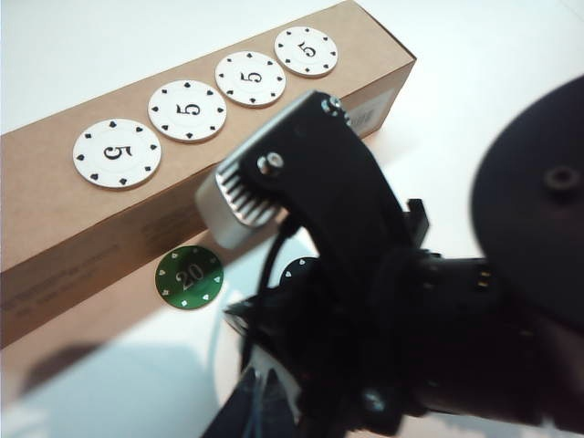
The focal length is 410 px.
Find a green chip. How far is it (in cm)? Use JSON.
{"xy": [189, 273], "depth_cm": 24.5}
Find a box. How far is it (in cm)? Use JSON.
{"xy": [76, 234], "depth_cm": 17.8}
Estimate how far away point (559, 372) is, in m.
0.108
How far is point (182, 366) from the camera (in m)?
0.224
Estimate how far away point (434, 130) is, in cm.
33.1
